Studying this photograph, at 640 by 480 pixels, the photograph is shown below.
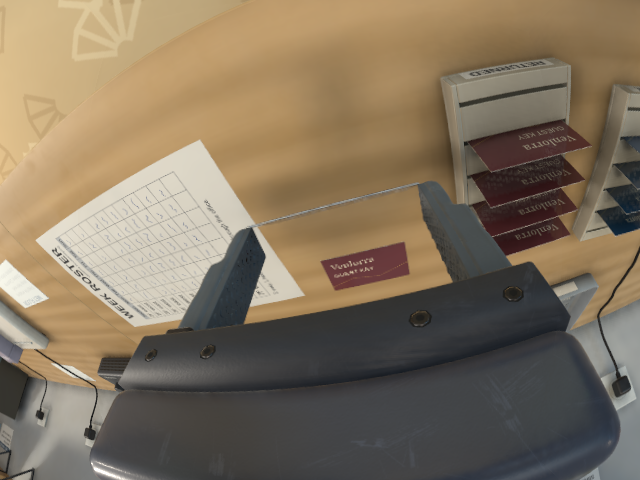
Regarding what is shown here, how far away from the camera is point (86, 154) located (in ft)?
0.68

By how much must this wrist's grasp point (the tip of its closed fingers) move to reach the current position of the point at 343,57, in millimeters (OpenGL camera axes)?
(6, 107, -16)

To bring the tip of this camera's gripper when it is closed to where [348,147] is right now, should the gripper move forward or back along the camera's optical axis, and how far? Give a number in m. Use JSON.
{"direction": "forward", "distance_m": 0.064}

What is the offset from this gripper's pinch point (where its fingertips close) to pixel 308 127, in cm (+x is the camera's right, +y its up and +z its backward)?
(-1.7, 7.0, -5.2)

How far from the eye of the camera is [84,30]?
67.1 cm

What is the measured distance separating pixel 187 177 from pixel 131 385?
199 mm

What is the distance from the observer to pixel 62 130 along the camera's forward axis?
188mm

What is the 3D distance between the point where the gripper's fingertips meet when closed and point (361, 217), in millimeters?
117

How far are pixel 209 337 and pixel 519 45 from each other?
24.7 cm

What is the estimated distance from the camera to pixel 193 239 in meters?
0.28

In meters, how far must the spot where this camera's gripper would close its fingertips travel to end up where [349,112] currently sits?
0.09

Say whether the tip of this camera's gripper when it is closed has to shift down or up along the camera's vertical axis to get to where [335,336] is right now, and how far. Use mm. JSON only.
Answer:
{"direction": "down", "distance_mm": 29}

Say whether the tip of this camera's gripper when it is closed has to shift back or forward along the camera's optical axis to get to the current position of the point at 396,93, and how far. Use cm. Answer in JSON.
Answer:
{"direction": "forward", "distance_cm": 3.3}

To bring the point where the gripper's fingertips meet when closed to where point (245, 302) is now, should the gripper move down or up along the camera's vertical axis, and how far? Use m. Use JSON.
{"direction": "down", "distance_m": 0.037}

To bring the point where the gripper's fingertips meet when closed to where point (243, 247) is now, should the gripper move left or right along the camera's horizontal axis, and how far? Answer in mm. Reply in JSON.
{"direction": "left", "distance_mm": 45}

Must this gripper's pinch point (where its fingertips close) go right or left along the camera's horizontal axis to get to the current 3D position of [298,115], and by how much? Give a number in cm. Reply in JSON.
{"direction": "left", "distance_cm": 2.3}

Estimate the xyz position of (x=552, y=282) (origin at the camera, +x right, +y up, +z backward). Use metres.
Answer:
(0.337, -0.062, -0.356)

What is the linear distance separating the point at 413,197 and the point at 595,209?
209 mm

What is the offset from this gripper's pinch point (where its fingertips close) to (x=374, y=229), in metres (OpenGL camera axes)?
(0.041, 0.001, -0.123)

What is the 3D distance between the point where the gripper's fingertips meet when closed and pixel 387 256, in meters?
0.16
